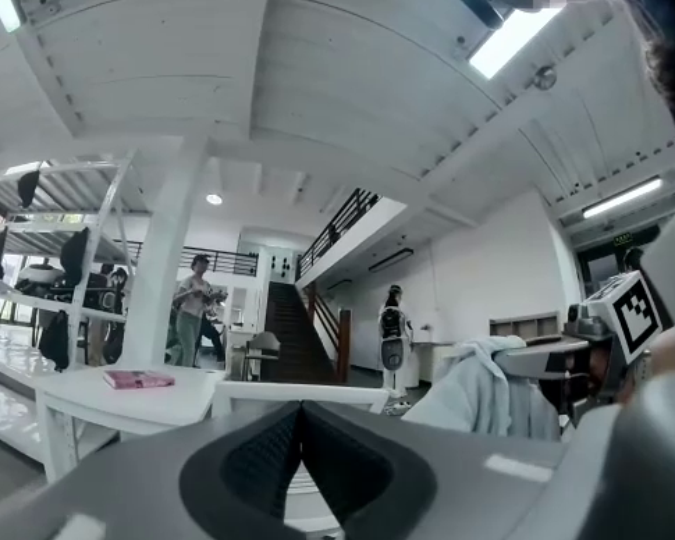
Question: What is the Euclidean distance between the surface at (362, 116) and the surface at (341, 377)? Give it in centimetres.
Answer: 366.1 centimetres

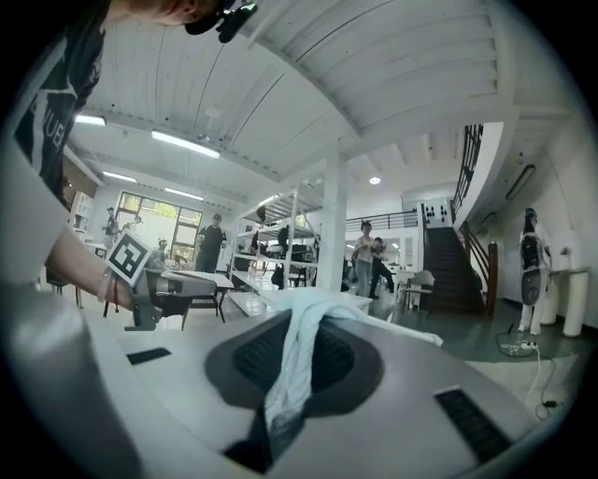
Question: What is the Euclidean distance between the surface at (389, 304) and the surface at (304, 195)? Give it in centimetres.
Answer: 293.0 centimetres

